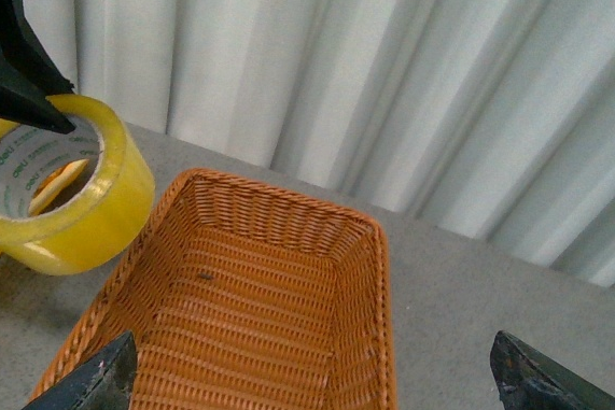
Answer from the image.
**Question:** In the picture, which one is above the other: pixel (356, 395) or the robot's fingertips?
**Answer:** The robot's fingertips.

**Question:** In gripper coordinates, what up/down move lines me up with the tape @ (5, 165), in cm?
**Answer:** Down 2.4 cm.

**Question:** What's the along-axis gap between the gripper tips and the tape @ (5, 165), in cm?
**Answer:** Approx. 19.3 cm.

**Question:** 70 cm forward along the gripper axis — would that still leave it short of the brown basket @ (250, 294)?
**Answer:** No.

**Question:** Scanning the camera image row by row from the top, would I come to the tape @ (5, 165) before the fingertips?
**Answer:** Yes.

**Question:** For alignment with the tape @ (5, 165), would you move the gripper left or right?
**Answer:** Left.

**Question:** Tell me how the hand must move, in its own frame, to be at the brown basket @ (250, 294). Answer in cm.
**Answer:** Left 3.0 cm, down 19.4 cm and forward 28.2 cm.

